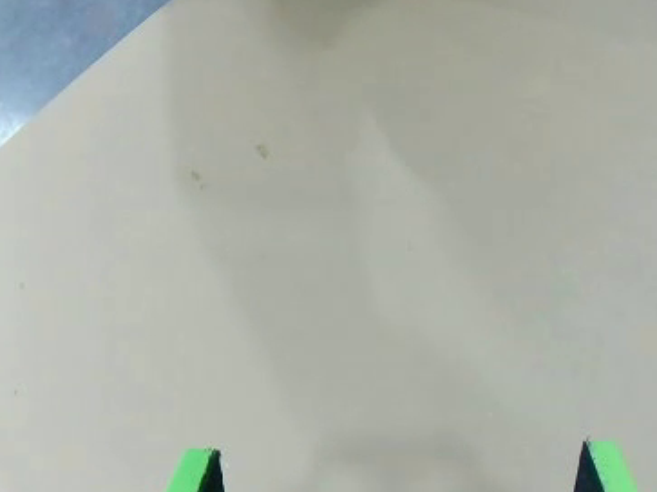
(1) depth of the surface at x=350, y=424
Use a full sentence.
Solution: In camera coordinates, the surface at x=350, y=424 has a depth of 435 mm.
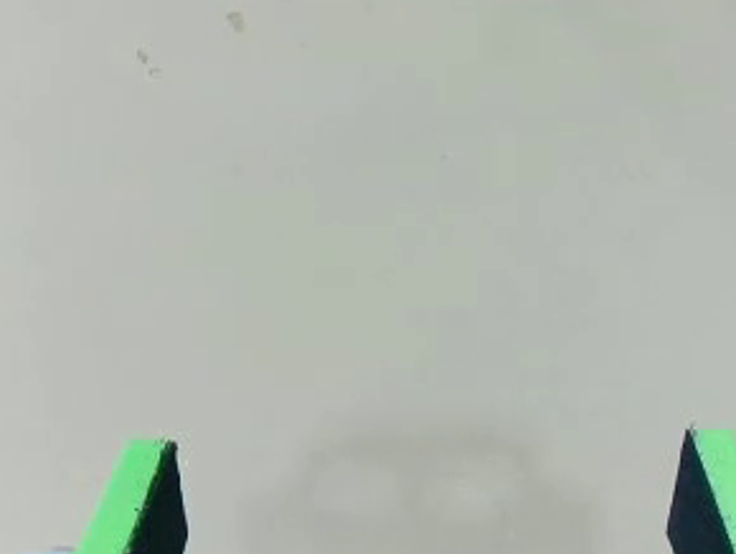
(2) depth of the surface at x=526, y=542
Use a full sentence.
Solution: In camera coordinates, the surface at x=526, y=542 has a depth of 423 mm.
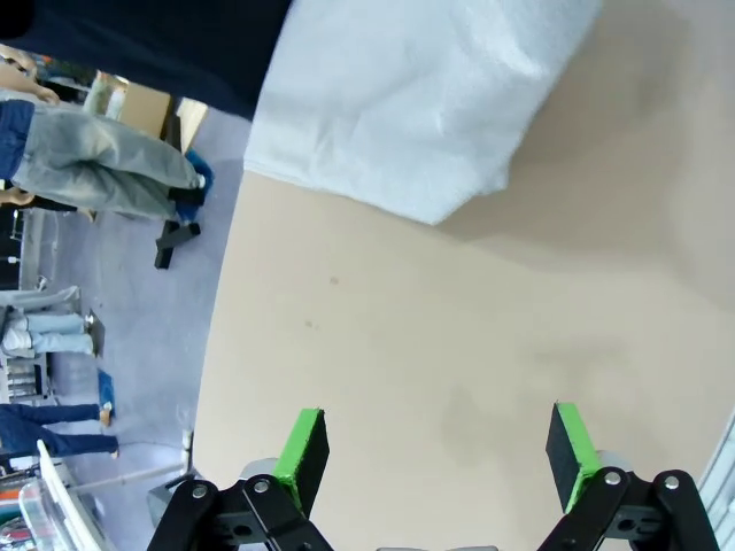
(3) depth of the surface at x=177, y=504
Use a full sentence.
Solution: In camera coordinates, the surface at x=177, y=504 has a depth of 84 mm.
